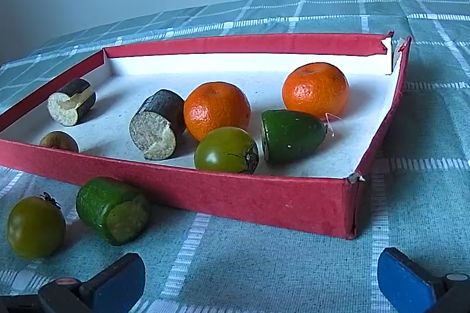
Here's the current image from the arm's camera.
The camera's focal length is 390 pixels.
the green cut fruit seen at <293, 135> z-depth: 22.1 cm
true width of the green cut fruit seen at <293, 135>: 3.7 cm
the green tomato seen at <34, 222> to the green cut fruit seen at <293, 135> straight line: 15.1 cm
